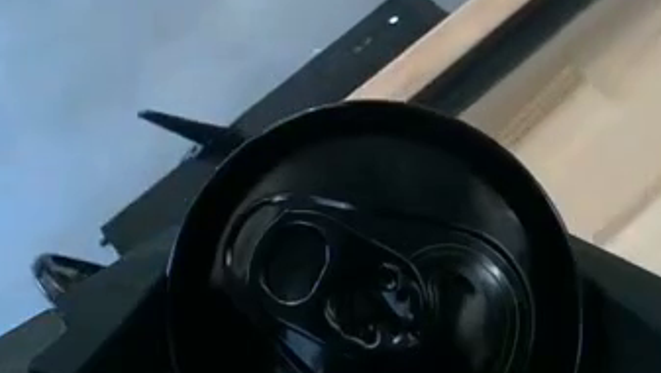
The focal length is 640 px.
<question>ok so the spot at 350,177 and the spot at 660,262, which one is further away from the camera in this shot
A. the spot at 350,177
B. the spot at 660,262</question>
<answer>B.</answer>
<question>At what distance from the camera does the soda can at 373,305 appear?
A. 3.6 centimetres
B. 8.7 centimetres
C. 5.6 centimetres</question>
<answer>B.</answer>
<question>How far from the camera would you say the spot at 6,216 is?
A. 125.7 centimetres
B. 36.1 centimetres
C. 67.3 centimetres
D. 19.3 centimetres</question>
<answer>A.</answer>
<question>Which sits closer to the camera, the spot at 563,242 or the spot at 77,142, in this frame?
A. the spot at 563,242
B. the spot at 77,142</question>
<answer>A.</answer>
